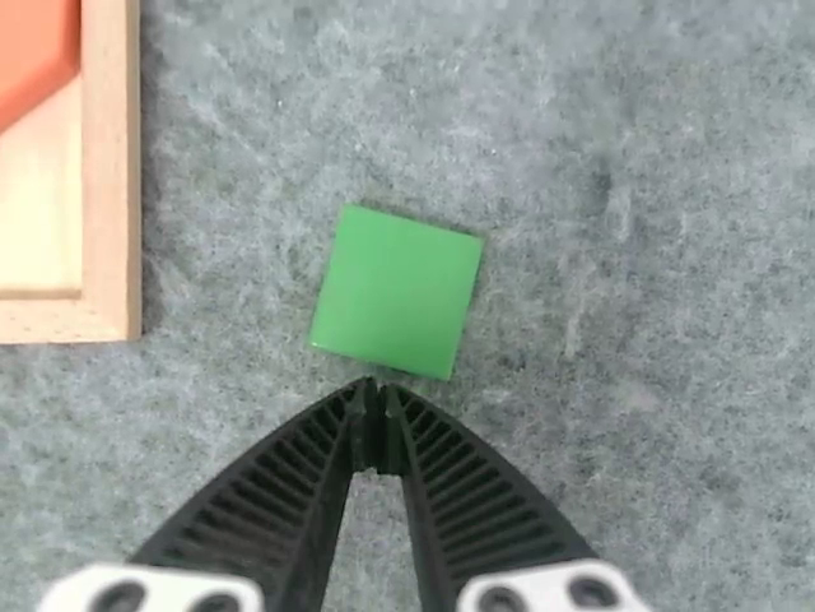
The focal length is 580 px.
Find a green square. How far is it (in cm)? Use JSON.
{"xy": [397, 293], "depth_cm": 14.1}
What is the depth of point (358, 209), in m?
0.141
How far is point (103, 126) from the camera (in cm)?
12.7
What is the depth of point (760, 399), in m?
0.158
